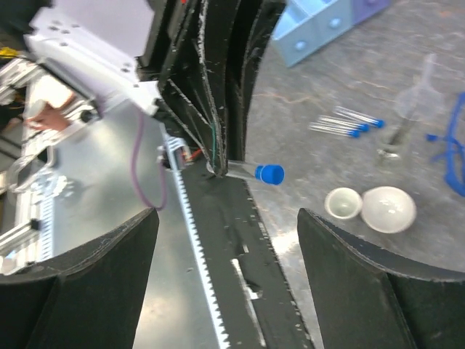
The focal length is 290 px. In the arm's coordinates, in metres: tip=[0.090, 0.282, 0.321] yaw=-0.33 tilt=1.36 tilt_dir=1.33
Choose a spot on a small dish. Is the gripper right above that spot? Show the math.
Small dish: at (388, 209)
Going straight down, the gripper lands at: (316, 281)
Error right in the image ≈ 0.110 m
Error up in the image ≈ 0.085 m
Image right, in the arm's axes = (cos(yaw), sin(yaw)) = (cos(-0.33), sin(-0.33)) = (0.946, -0.324)
Image up, in the arm's axes = (-sin(yaw), cos(yaw)) = (0.324, 0.946)
Move = error right * image right + error up * image up = 0.110 * (0.946, -0.324) + 0.085 * (0.324, 0.946) = (0.132, 0.045) m
Goal = tip + move = (0.090, 0.282) + (0.132, 0.045) = (0.222, 0.327) m
Length of the move = sqrt(0.132^2 + 0.045^2) = 0.139 m
Lined up (within 0.02 m)? 0.139 >= 0.02, so no
